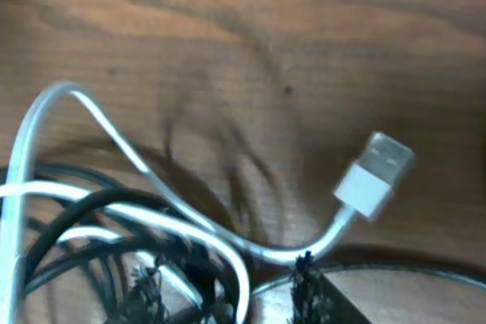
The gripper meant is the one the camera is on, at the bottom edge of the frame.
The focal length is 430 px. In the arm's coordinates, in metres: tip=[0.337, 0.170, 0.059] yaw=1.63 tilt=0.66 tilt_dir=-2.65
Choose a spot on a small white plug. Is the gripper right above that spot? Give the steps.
Small white plug: pixel (380, 168)
Spot straight below the gripper: (213, 317)
Offset right in the image ≈ 0.039 m
Offset up in the image ≈ 0.040 m
Image right, in the arm's axes = (cos(yaw), sin(yaw)) = (cos(1.63), sin(1.63)) = (-0.059, 0.998)
Image up, in the arm's axes = (-sin(yaw), cos(yaw)) = (-0.998, -0.059)
Move = offset right × image right + offset up × image up = 0.039 × (-0.059, 0.998) + 0.040 × (-0.998, -0.059) = (-0.042, 0.037) m
Target = tip + move = (0.337, 0.170) + (-0.042, 0.037) = (0.295, 0.207) m
Length of the move = √((-0.042)² + 0.037²) = 0.056 m
Lined up (within 0.02 m)? 0.056 ≥ 0.02, so no
